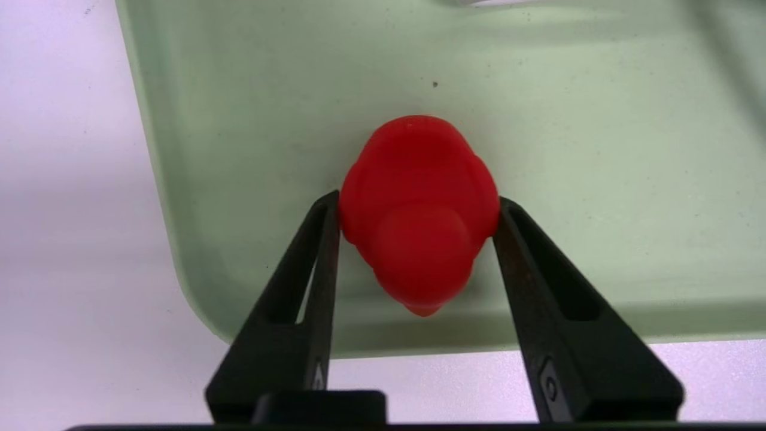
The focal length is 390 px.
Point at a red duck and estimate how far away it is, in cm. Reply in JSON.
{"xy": [422, 210], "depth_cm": 11.0}
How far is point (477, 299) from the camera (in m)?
0.134
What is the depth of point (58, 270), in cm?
14.2
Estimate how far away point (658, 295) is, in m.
0.130
